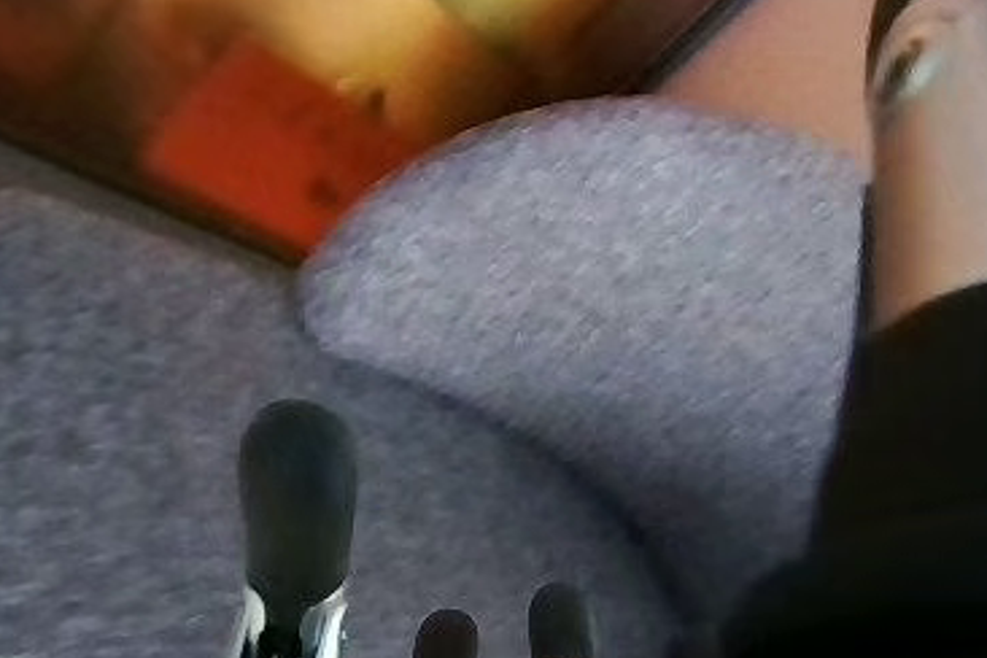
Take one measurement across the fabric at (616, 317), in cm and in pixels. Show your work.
True span ≈ 27.2 cm
Edge pixels: (532, 434), (755, 127)
Span in the image = sqrt((755 - 532)^2 + (434 - 127)^2) = 379 px
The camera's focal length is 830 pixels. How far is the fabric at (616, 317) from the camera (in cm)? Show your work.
Distance from the camera = focal length * true span / span in the image = 830 * 27.2 / 379 = 59.6 cm
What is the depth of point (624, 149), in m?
0.520
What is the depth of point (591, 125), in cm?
51.0
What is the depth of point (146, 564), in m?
0.359
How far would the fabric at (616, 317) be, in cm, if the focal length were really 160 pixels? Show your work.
Distance from the camera = focal length * true span / span in the image = 160 * 27.2 / 379 = 11.5 cm
